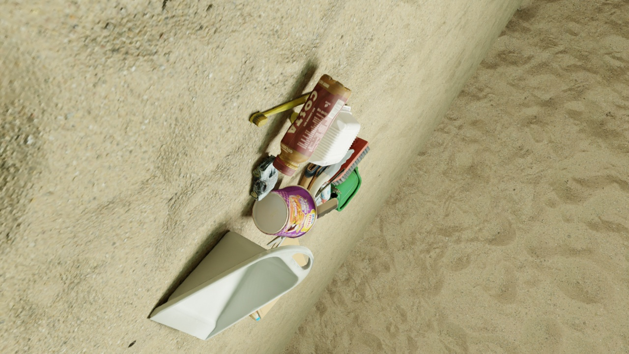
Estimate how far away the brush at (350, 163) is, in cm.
116.1
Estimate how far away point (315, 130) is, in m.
0.72
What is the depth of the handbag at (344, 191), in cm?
132.4
